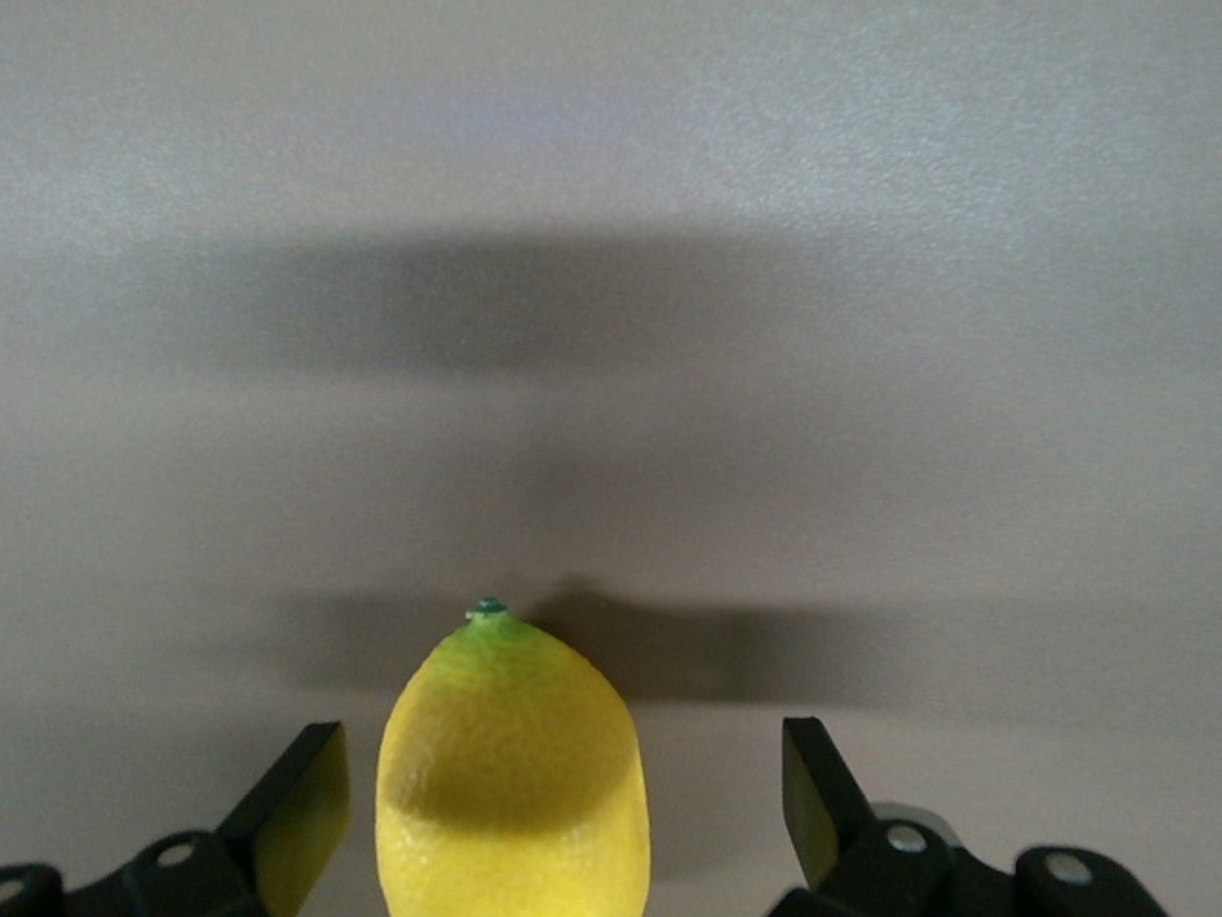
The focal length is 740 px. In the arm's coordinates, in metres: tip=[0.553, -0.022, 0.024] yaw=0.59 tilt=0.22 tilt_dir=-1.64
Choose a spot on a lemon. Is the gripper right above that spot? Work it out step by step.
Lemon: at (510, 761)
Where the gripper would land: (567, 730)
Offset right in the image ≈ -0.011 m
Offset up in the image ≈ 0.000 m
Image right, in the arm's axes = (cos(yaw), sin(yaw)) = (cos(0.59), sin(0.59)) = (0.831, 0.556)
Image up, in the arm's axes = (-sin(yaw), cos(yaw)) = (-0.556, 0.831)
Move = offset right × image right + offset up × image up = -0.011 × (0.831, 0.556) + 0.000 × (-0.556, 0.831) = (-0.009, -0.006) m
Target = tip + move = (0.553, -0.022) + (-0.009, -0.006) = (0.544, -0.028) m
Distance to move = √((-0.009)² + (-0.006)²) = 0.011 m
Lined up (within 0.02 m)? 0.011 < 0.02, so yes
